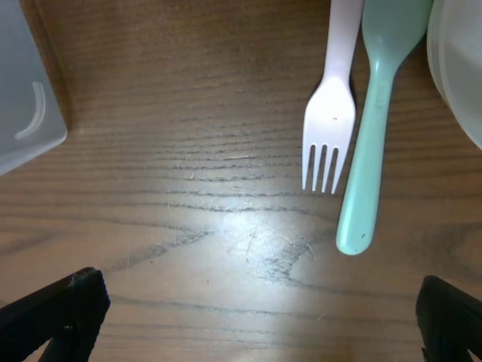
Would you say my fingertips are to the left of the white fork at <330, 112>?
Yep.
Is the mint spoon at <395, 18> to the right of the tool center point of the end effector?
Yep.
Which vertical image direction gets the gripper out of the way of the white fork at <330, 112>?
down
is the mint spoon at <395, 18> down or up from the white fork at <330, 112> in the frame
up
